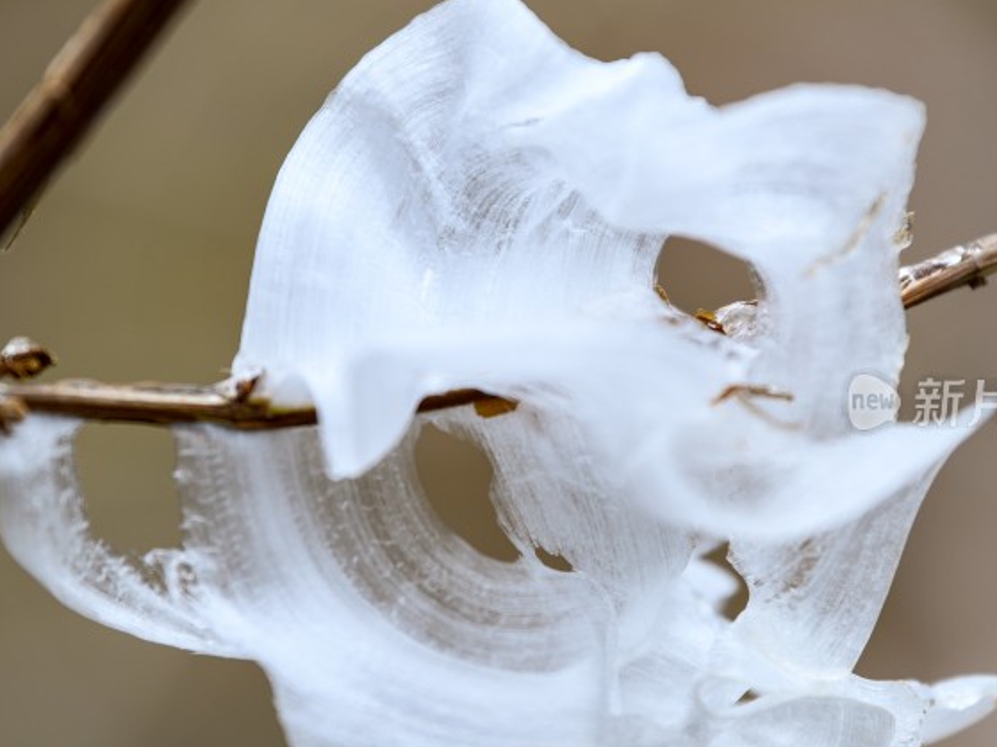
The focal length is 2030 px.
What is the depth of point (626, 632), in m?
0.14
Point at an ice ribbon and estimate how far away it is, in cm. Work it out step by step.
Position in the image: (591, 460)
Edge pixels: (91, 617), (898, 296)
Apparent size = √((898 - 91)² + (617 - 296)²) = 868 px
Physical size ≈ 6.0 cm
Depth = focal length · physical size / apparent size = 2030 · 6.0 / 868 = 14.0 cm
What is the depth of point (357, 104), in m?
0.14
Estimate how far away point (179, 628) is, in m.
0.14
